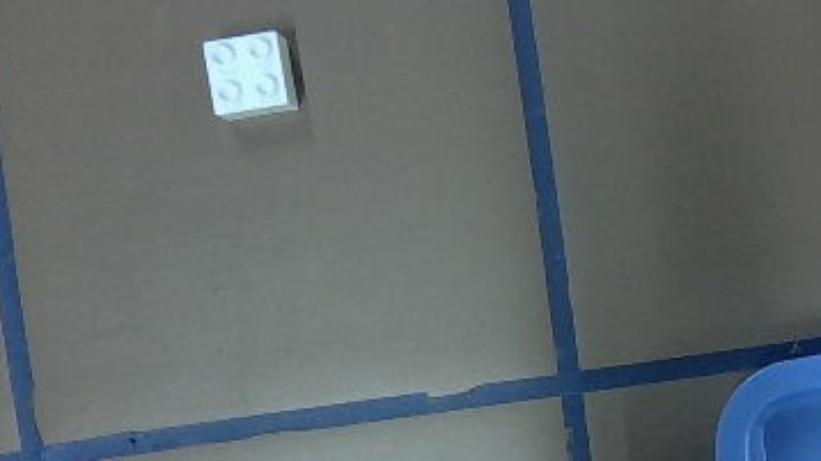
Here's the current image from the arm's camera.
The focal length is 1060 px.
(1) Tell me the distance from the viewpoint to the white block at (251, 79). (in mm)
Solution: The camera is 452 mm from the white block at (251, 79).
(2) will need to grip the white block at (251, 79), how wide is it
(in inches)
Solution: I'd put it at 1.3 in.
